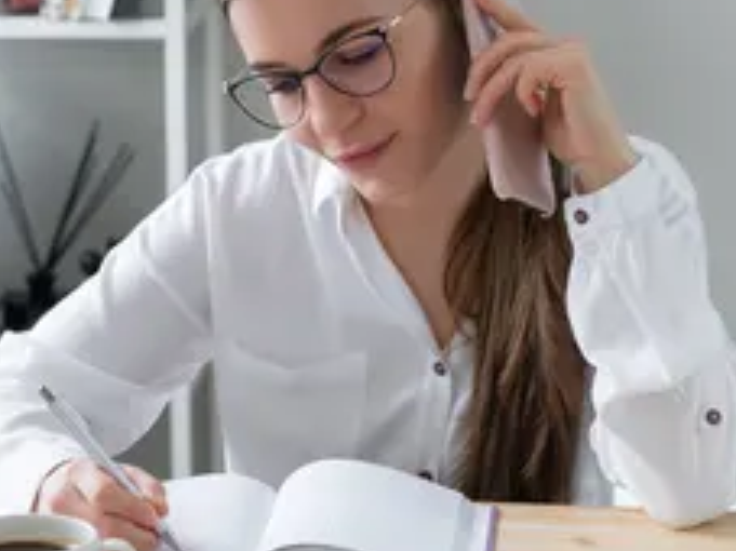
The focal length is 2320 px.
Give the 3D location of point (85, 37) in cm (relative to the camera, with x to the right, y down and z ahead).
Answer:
(-36, -30, 293)

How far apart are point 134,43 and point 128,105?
9cm

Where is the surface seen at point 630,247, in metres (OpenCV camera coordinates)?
(0.20, -0.02, 1.77)

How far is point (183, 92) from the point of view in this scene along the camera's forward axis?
9.64ft

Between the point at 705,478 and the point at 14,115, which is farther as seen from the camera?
the point at 14,115

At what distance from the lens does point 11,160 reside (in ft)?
10.7

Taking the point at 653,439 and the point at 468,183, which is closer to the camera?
the point at 653,439

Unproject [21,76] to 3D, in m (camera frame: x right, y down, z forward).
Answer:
(-0.49, -0.28, 3.24)

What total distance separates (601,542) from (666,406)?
146mm

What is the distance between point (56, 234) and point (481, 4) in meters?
1.47

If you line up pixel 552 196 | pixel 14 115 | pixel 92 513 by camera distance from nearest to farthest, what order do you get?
pixel 92 513, pixel 552 196, pixel 14 115

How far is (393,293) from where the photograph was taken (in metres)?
2.05

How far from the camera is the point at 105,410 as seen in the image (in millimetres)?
2029

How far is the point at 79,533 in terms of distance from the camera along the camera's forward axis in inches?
57.8

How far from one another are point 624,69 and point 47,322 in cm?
138

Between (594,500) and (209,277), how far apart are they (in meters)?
0.40

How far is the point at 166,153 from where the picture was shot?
10.5ft

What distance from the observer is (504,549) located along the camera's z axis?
1.63m

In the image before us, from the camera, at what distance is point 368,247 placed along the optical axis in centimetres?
206

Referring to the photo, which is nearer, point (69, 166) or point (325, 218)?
point (325, 218)

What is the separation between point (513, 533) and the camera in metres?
1.67

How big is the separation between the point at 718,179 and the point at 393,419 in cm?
129

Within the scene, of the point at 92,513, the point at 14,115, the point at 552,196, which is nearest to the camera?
the point at 92,513
